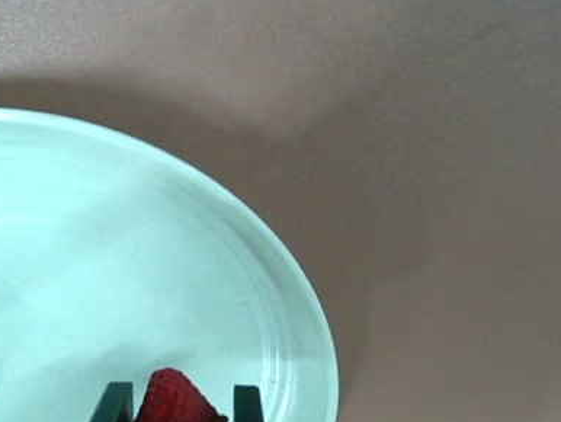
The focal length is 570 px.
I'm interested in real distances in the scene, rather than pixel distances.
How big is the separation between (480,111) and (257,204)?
73mm

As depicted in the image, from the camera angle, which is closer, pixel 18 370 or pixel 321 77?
pixel 321 77

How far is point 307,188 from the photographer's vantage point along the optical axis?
181 millimetres

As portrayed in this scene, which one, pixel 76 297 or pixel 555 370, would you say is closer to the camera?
pixel 76 297

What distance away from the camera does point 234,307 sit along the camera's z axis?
0.19m

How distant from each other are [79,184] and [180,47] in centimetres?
5.0

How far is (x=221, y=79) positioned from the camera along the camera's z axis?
16.4cm

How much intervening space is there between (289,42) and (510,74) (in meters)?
0.07

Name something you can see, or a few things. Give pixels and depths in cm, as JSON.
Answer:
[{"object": "plate", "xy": [37, 233], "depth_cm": 17.0}]

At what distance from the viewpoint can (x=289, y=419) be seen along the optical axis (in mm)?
198

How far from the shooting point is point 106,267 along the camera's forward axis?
178mm

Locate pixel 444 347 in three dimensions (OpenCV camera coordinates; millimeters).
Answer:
(59, 50, 214)

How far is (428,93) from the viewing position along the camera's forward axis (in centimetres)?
17.5

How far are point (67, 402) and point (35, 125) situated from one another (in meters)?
0.11

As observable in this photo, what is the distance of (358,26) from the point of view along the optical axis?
164mm

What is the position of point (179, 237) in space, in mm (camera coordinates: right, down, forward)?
(-32, 8, 174)

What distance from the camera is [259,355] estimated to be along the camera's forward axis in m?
0.19

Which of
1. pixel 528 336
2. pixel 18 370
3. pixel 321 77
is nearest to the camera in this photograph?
pixel 321 77
